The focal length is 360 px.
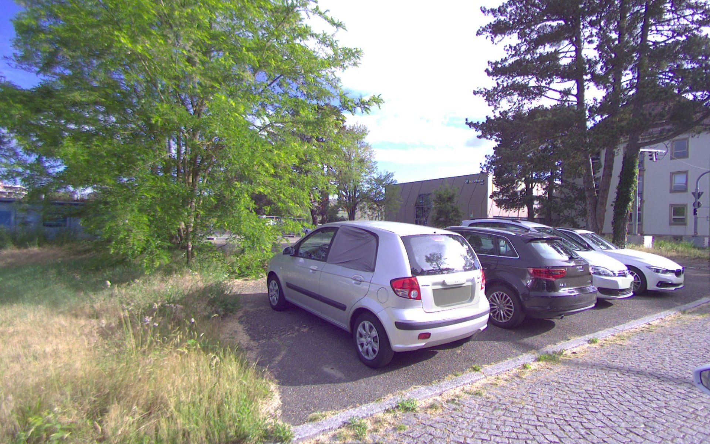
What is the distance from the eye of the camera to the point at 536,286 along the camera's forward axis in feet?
16.8

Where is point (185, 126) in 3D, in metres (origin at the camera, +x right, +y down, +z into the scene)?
(-3.22, -1.75, 6.78)

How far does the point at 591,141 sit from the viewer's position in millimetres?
15619

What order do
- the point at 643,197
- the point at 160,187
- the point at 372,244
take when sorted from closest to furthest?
the point at 372,244 → the point at 160,187 → the point at 643,197

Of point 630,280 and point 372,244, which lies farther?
point 630,280

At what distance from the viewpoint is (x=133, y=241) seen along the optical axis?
538 cm

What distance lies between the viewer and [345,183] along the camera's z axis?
152ft

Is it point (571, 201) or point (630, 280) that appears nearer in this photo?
point (630, 280)

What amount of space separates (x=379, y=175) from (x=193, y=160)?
122ft

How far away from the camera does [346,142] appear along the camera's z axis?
970 cm

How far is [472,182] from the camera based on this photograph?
205 feet

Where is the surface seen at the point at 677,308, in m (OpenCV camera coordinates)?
(6.47, 1.62, 7.36)

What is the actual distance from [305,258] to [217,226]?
2.13 metres

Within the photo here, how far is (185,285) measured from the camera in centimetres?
647

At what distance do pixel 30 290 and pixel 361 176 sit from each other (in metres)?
41.5

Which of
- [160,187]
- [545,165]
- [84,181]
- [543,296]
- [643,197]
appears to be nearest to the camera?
[543,296]

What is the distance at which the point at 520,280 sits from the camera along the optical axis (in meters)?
5.26

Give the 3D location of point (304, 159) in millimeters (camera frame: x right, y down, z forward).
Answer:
(-1467, -1733, 10041)

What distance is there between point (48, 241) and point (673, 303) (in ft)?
55.4

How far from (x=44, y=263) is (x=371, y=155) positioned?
135 ft

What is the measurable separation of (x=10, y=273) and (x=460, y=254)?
816cm

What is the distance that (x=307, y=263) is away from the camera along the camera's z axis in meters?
4.97

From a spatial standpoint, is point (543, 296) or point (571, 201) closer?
point (543, 296)
